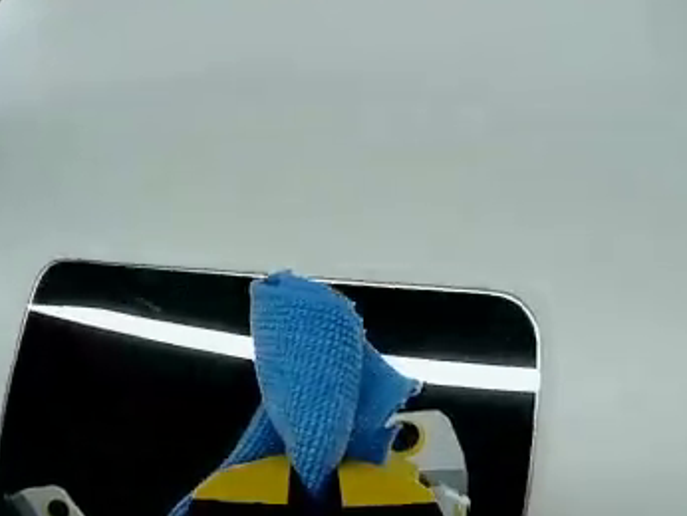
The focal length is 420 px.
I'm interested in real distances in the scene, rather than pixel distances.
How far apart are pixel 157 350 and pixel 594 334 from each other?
170mm

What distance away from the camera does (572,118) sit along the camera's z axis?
0.176 meters

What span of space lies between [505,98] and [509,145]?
0.031 meters

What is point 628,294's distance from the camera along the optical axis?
0.139 metres

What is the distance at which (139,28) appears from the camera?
0.266m

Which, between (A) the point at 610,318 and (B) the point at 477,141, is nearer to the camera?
(A) the point at 610,318

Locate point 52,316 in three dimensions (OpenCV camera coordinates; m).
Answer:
(-0.140, 0.028, 0.166)

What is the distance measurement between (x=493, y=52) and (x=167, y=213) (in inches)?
7.48

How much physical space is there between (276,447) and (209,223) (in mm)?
110

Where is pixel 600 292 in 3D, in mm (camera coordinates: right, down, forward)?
(101, 12, 141)

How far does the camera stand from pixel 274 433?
0.098m

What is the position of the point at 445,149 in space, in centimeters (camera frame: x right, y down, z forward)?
(4.6, -4.7, 17.6)

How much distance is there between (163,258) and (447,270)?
11.9cm

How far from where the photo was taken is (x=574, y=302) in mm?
141

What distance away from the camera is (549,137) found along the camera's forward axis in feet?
0.566

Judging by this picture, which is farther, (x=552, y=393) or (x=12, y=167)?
(x=12, y=167)

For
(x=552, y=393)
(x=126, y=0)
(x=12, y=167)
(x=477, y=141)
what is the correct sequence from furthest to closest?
(x=126, y=0) > (x=12, y=167) > (x=477, y=141) > (x=552, y=393)

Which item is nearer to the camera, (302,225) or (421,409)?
(421,409)

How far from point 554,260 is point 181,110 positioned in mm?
201

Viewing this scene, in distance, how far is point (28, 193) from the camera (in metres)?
0.210

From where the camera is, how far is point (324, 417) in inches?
3.48

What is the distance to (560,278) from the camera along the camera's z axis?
5.74 inches

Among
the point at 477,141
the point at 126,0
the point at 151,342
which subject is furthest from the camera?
the point at 126,0
